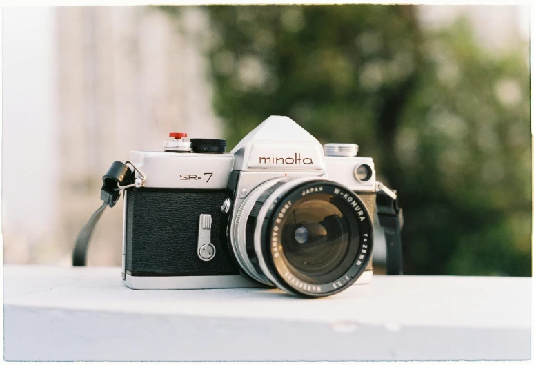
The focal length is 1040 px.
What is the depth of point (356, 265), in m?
0.52
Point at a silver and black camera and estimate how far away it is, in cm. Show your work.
Location: (249, 213)
Opposite edges: (104, 203), (392, 192)
Size in the image = √((392 - 104)² + (203 - 192)²) = 288 px
Real size ≈ 15.1 cm
Distance = focal length · real size / size in the image = 1040 · 15.1 / 288 = 54.5 cm
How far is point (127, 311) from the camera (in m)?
0.50
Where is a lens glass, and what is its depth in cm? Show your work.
Location: (319, 238)
Opposite edges: (316, 194), (321, 282)
Size in the image = √((321 - 316)² + (282 - 194)²) = 88 px
Real size ≈ 4.4 cm
Distance = focal length · real size / size in the image = 1040 · 4.4 / 88 = 52.0 cm
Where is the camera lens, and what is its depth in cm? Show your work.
Location: (303, 235)
Opposite edges: (234, 225), (372, 245)
Size in the image = √((372 - 234)² + (245 - 225)²) = 139 px
Real size ≈ 6.9 cm
Distance = focal length · real size / size in the image = 1040 · 6.9 / 139 = 51.6 cm
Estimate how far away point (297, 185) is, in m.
0.51
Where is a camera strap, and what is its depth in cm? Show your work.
Location: (110, 199)
Opposite edges: (72, 264), (126, 162)
Size in the image = √((126 - 72)² + (264 - 162)²) = 115 px
Real size ≈ 6.1 cm
Distance = focal length · real size / size in the image = 1040 · 6.1 / 115 = 55.2 cm
